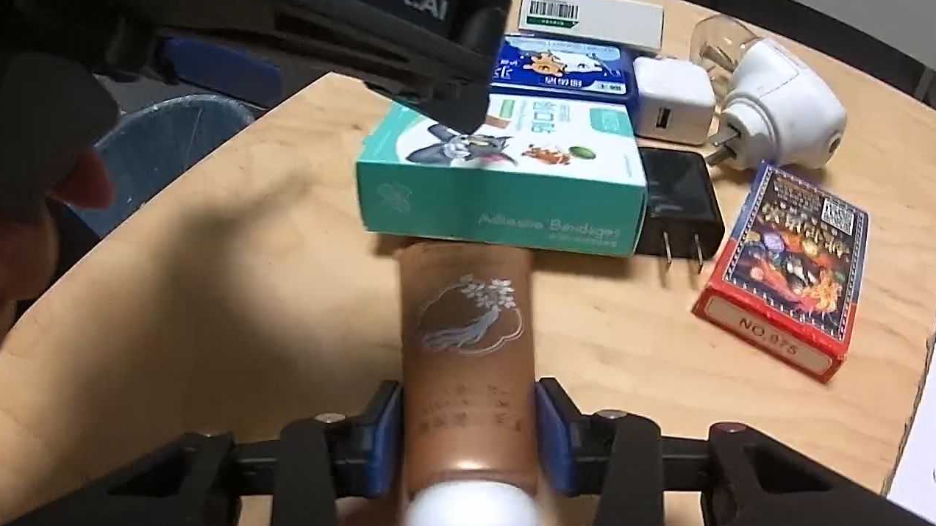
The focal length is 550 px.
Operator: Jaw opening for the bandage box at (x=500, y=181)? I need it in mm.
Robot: ~99 mm.
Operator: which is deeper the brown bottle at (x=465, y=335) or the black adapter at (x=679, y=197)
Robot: The black adapter.
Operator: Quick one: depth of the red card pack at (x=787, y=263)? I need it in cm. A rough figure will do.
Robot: ~18 cm.
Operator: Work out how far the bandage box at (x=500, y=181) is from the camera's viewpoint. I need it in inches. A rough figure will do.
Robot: ~7 in.
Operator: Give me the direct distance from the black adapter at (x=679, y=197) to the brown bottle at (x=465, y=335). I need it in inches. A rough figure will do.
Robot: ~4 in.
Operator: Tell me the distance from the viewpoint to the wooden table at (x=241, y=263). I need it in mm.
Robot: ~209 mm.
